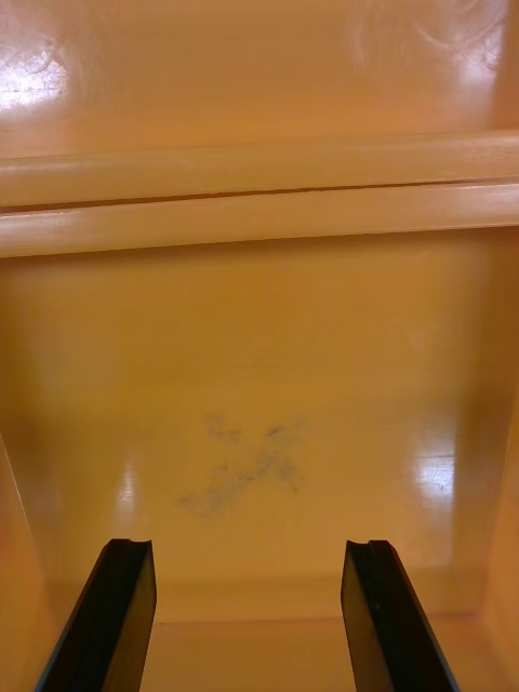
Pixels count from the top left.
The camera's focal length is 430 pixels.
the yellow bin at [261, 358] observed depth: 9.2 in
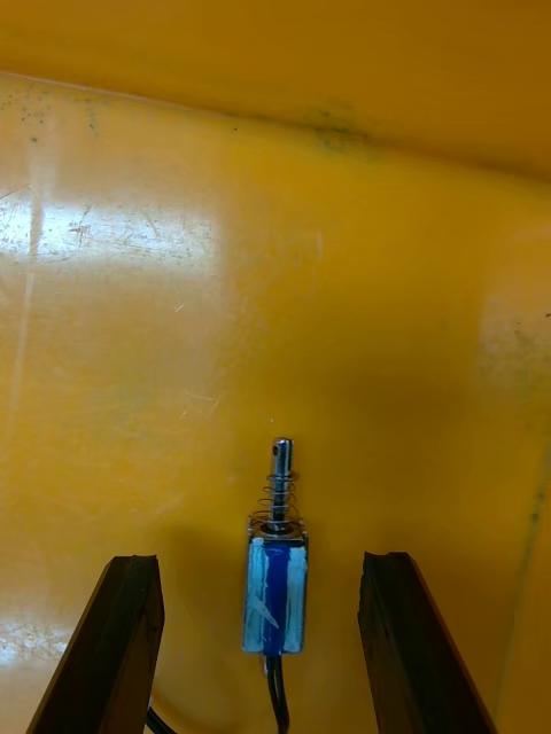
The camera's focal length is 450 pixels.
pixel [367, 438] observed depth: 5.0 in
